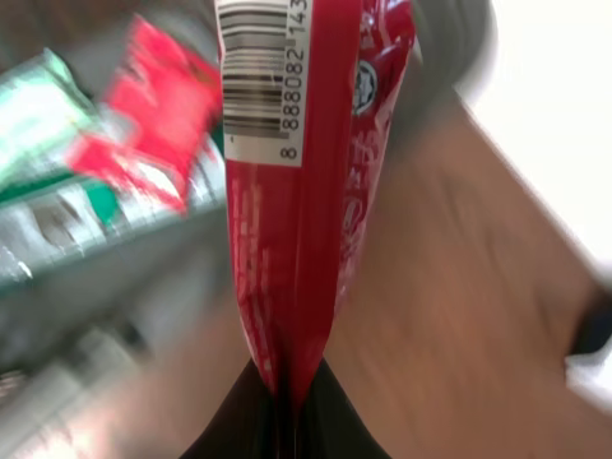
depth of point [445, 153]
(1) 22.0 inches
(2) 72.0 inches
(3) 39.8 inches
1
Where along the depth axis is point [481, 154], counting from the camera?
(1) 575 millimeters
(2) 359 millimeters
1
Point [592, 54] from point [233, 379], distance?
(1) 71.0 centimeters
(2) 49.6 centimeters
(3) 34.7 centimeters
2
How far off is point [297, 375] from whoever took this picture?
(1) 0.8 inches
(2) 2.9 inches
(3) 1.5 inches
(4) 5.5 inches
2
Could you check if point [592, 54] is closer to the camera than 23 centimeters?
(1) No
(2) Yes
1
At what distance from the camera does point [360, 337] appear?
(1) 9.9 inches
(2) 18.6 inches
2
